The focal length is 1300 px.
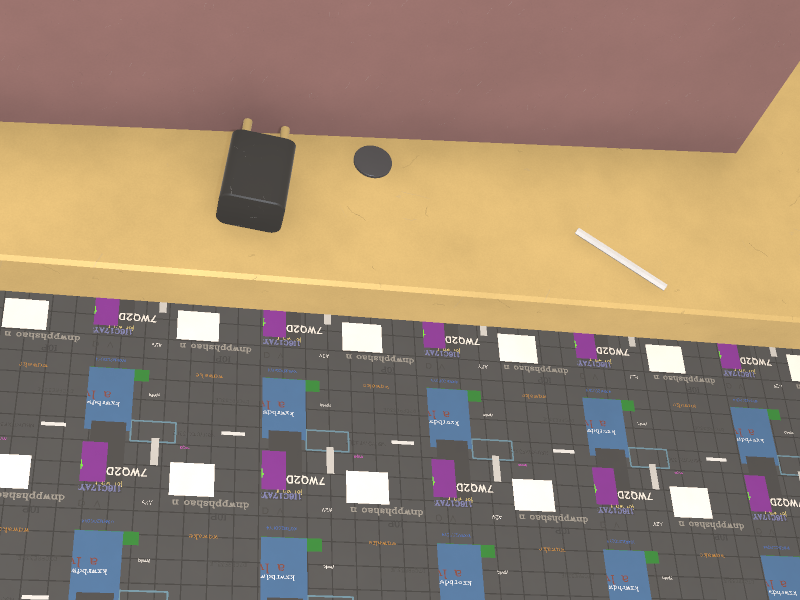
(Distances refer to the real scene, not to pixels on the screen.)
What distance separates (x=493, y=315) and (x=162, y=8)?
0.720ft

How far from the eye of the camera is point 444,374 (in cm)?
147.1

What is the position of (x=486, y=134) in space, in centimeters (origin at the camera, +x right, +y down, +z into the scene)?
(4.6, -8.8, 68.5)

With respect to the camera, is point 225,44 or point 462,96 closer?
point 225,44

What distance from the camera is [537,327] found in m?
0.666

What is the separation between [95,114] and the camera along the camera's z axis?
2.081 feet

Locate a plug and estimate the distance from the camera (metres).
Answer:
[256, 179], 0.615 metres

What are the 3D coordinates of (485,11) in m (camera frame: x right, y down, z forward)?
(0.040, -0.135, 0.606)

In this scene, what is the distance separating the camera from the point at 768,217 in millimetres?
707

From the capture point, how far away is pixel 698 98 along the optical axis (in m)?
0.681

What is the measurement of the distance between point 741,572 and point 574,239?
0.866 m

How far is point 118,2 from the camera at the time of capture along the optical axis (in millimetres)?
573

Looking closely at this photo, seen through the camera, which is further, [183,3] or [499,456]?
[499,456]

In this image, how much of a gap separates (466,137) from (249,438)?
75.4 cm

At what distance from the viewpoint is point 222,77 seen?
24.51 inches

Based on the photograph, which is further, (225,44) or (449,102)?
(449,102)

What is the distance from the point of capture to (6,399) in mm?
1340

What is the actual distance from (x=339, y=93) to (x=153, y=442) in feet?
2.571
